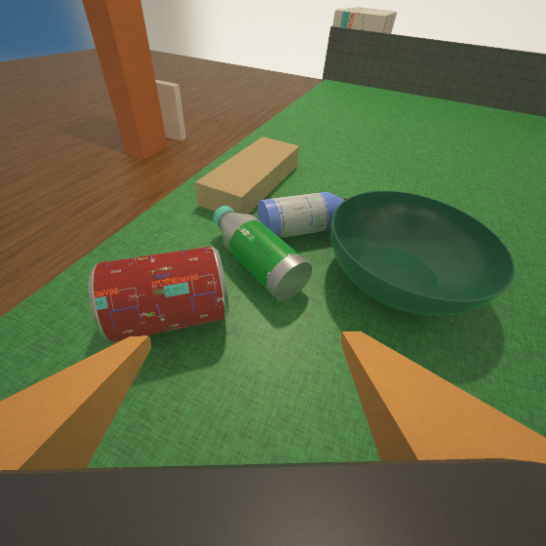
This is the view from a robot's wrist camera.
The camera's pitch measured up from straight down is 45 degrees.
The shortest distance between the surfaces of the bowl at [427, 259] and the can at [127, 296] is 12.5 cm.
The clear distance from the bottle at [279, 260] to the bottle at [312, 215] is 0.5 cm.
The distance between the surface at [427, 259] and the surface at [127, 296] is 36.5 cm.
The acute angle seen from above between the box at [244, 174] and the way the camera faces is 21 degrees.
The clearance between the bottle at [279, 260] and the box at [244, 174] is 2.2 cm.
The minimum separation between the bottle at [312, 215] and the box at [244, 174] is 2.5 cm.
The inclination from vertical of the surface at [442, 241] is 42 degrees.
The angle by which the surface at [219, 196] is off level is 89 degrees.
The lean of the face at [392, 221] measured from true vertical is 40 degrees.
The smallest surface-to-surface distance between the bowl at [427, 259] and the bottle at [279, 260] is 3.0 cm.
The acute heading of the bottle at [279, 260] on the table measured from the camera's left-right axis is 52 degrees.
